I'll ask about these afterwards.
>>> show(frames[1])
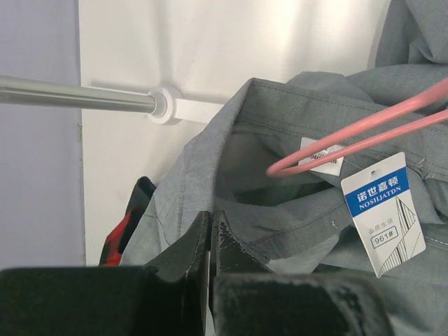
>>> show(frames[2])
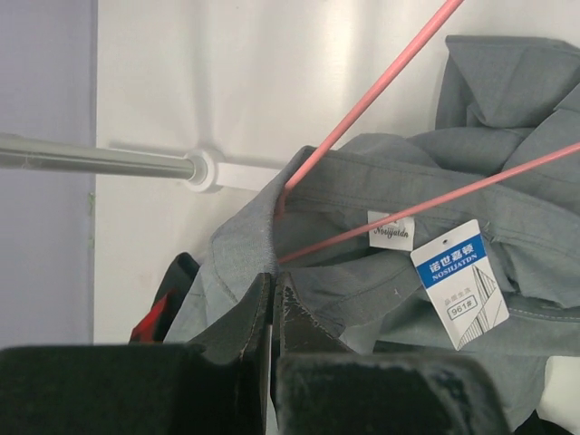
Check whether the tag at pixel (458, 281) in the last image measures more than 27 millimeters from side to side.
Yes
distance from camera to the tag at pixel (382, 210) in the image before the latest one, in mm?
203
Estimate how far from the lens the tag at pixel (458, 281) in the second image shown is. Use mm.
247
